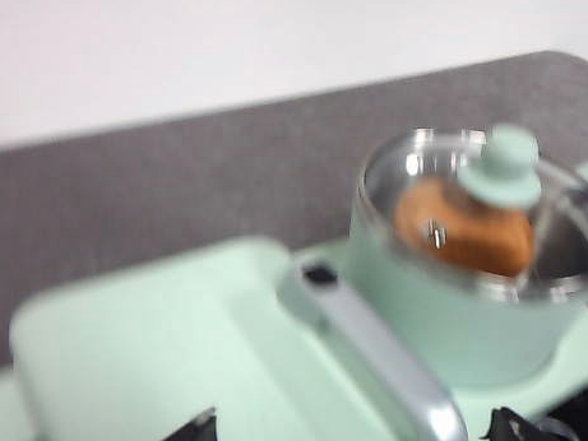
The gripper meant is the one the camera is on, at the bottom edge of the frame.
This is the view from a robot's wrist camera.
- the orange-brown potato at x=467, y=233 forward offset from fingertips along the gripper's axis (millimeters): 225
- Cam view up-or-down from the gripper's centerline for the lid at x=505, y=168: up
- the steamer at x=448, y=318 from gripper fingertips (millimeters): 195
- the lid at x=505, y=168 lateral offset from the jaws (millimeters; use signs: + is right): 81
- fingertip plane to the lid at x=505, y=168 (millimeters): 216
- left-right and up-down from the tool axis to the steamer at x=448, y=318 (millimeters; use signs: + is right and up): 49, -52
